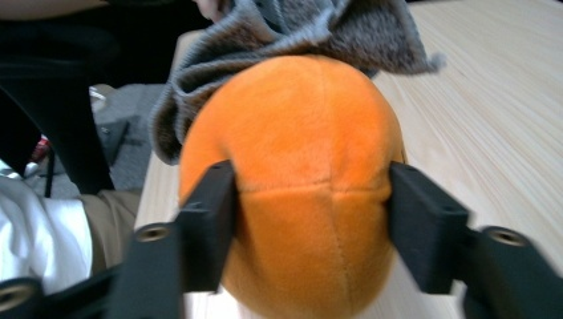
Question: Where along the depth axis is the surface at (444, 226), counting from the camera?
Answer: approximately 2.6 in

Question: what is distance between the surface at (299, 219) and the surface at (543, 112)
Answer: approximately 12.7 in

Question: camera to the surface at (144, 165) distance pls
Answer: approximately 48.1 in

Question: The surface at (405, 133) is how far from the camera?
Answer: approximately 10.6 in

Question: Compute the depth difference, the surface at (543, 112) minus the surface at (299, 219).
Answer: approximately 7.7 in

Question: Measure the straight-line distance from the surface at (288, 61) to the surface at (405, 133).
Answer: approximately 7.7 in

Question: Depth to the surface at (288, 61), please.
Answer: approximately 4.3 in

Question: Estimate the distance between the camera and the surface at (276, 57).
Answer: approximately 4.7 in

